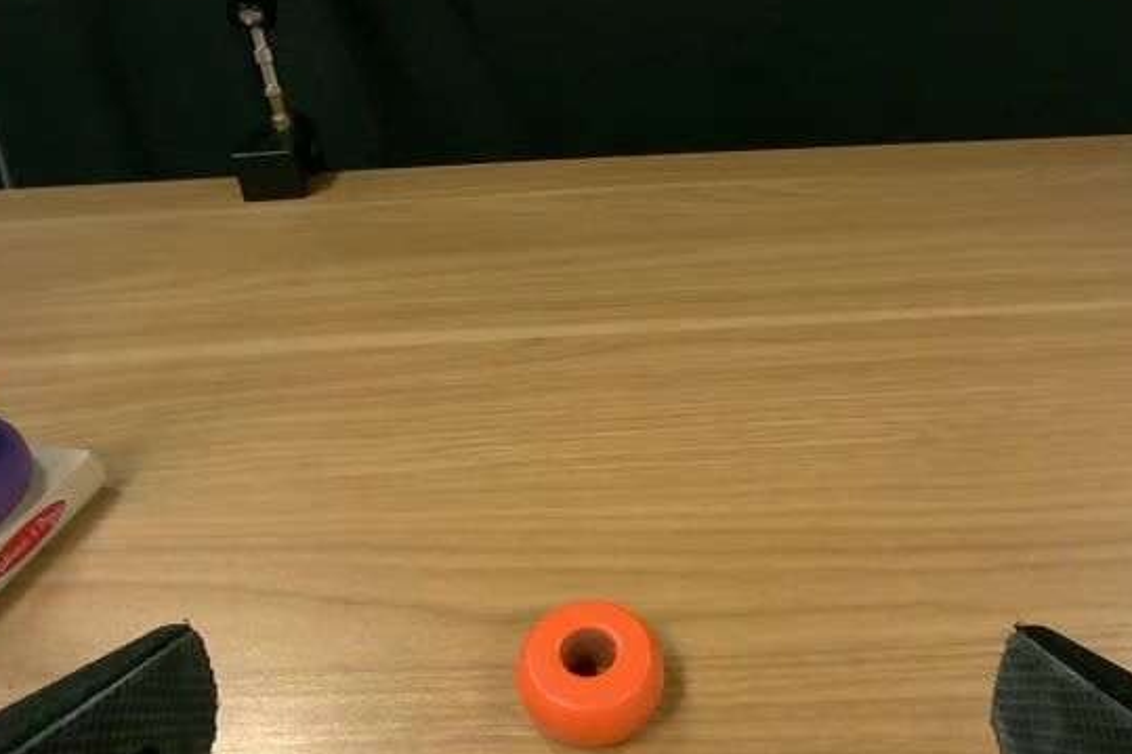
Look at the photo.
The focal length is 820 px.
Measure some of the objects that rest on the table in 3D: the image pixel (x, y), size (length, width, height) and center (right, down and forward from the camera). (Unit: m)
orange ring: [591, 673], [0.041, 0.040, 0.021], [0.007, 0.092, 0.244] m

